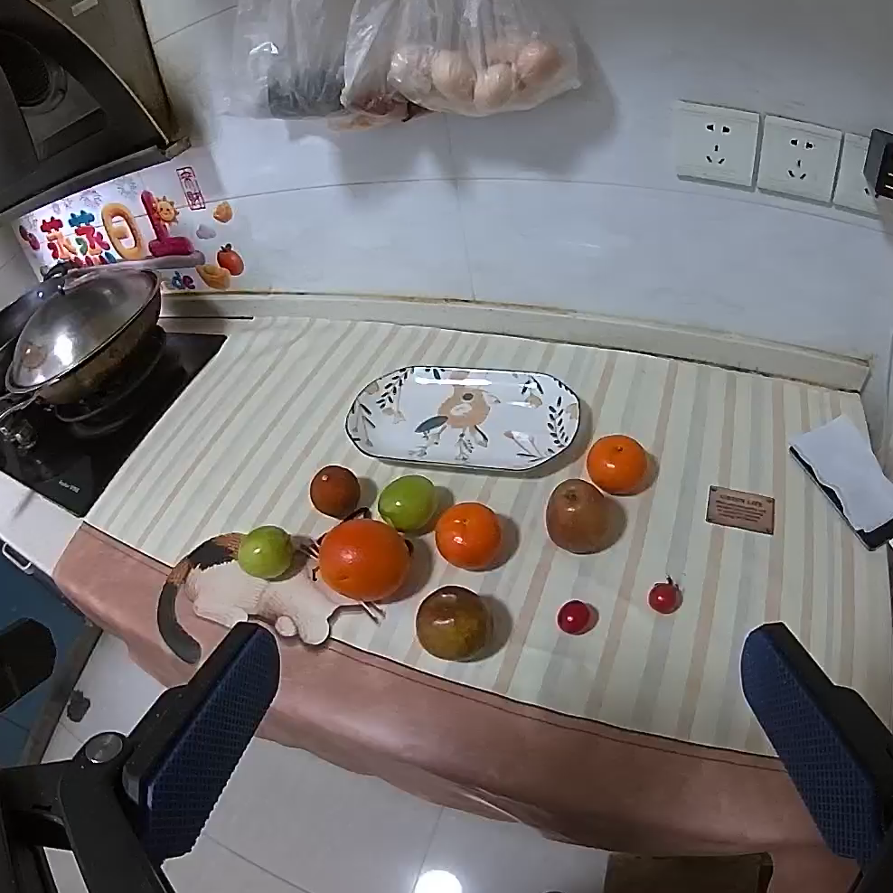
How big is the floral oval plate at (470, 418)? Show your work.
Real size ≈ 28.1 cm
Edges: (349, 409), (578, 426)
Apparent size = √((578 − 349)² + (426 − 409)²) = 230 px
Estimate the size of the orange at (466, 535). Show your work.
Real size ≈ 6.3 cm
Edges: (435, 535), (502, 535)
Apparent size = 502 − 435 = 67 px
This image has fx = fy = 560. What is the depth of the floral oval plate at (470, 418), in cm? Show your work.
Depth = focal length × real size / apparent size = 560 × 28.1 / 230 = 68.4 cm
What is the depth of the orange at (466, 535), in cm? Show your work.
Depth = focal length × real size / apparent size = 560 × 6.3 / 67 = 52.7 cm
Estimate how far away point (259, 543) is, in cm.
52.5
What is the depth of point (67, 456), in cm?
71.7
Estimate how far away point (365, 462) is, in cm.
64.9
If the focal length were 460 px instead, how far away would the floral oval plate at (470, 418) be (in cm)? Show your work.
Depth = focal length × real size / apparent size = 460 × 28.1 / 230 = 56.2 cm
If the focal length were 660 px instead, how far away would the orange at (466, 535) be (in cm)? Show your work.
Depth = focal length × real size / apparent size = 660 × 6.3 / 67 = 62.1 cm
